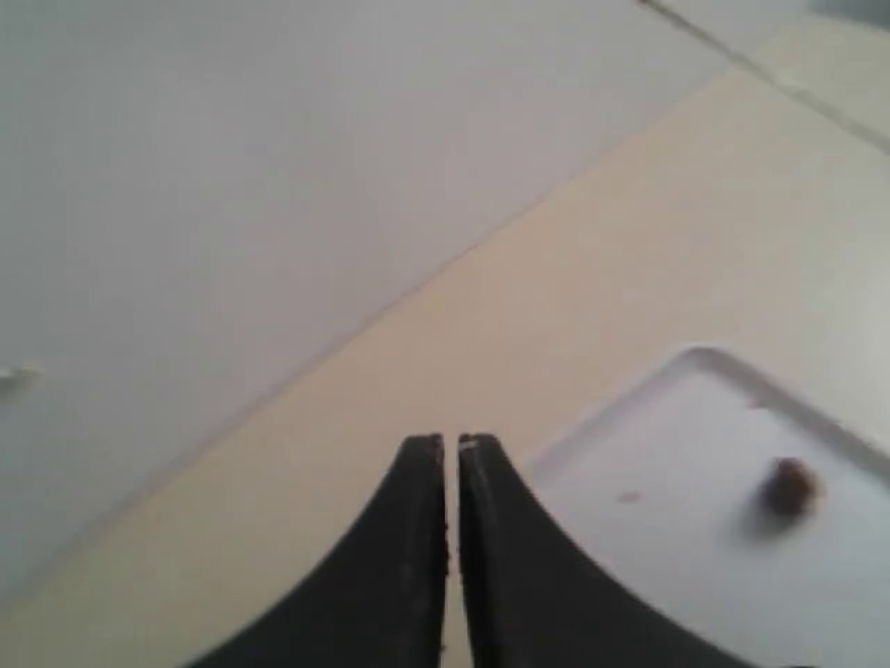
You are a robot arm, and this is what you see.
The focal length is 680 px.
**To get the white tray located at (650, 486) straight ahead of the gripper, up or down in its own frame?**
Move down.

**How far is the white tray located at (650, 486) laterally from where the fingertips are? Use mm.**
Something like 116 millimetres right.

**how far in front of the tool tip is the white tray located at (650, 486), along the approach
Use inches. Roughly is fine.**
Roughly 9 inches.

